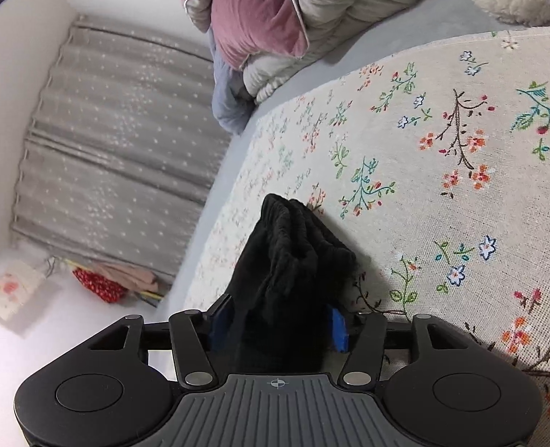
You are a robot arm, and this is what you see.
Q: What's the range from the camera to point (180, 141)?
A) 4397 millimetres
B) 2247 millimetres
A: B
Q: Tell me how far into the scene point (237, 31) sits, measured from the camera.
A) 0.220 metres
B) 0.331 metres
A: B
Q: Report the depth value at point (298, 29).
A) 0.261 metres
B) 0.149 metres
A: A
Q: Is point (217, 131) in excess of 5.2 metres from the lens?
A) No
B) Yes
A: A
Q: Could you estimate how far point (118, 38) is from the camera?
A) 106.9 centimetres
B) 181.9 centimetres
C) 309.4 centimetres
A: B
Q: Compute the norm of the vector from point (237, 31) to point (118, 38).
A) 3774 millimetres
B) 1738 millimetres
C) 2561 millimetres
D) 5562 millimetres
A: C
